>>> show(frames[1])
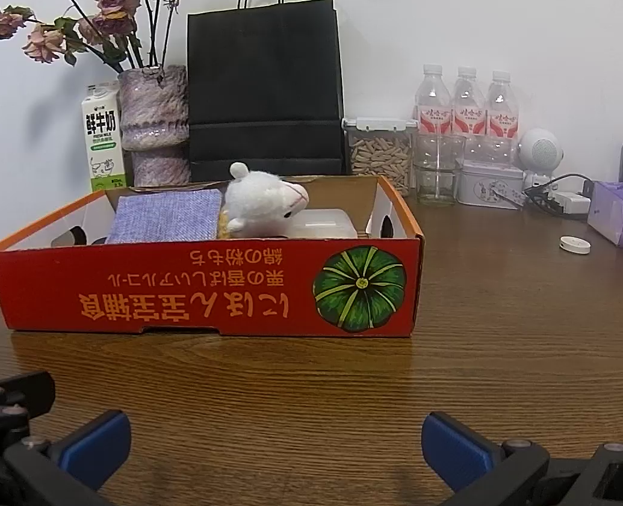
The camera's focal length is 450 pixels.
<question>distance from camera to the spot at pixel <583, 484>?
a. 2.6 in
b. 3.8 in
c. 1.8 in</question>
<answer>a</answer>
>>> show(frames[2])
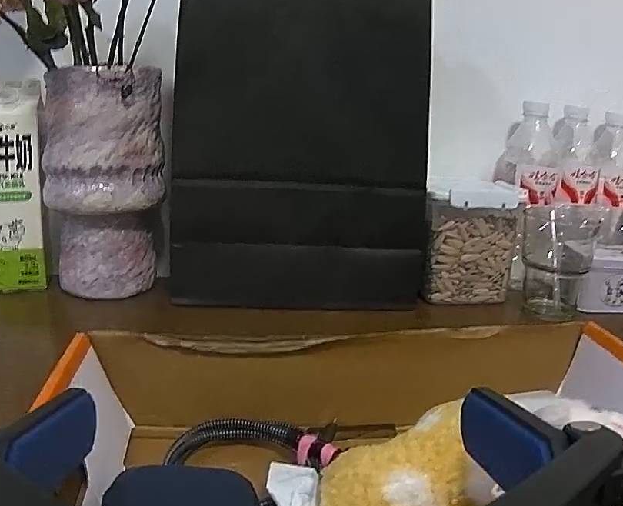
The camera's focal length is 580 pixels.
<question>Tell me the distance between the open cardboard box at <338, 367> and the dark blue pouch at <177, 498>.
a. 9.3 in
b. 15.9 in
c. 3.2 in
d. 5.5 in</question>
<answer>d</answer>
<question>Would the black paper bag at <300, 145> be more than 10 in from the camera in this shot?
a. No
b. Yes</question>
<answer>b</answer>
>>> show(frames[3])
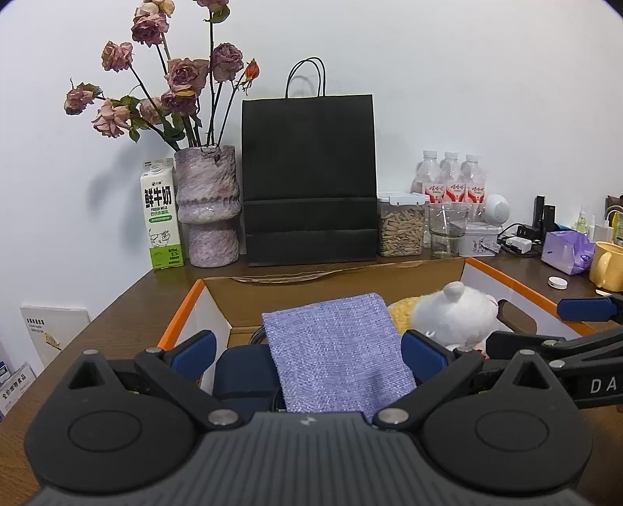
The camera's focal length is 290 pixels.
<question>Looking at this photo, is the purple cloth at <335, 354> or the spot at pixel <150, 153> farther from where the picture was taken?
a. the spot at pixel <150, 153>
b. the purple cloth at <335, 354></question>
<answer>a</answer>
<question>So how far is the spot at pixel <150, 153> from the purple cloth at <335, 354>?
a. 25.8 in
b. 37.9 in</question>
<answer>a</answer>
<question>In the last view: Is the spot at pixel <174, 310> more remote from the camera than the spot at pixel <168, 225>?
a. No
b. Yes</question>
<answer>a</answer>
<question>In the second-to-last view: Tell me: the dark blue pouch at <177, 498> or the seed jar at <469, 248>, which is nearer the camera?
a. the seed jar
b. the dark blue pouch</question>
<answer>b</answer>
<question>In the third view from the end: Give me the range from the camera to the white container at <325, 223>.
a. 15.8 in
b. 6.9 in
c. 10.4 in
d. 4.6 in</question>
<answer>a</answer>
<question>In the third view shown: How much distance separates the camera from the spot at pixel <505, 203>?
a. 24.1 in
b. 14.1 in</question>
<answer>a</answer>
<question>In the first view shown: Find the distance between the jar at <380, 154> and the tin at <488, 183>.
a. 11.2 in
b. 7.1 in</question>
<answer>b</answer>
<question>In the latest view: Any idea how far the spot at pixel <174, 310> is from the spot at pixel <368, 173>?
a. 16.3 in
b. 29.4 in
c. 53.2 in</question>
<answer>a</answer>
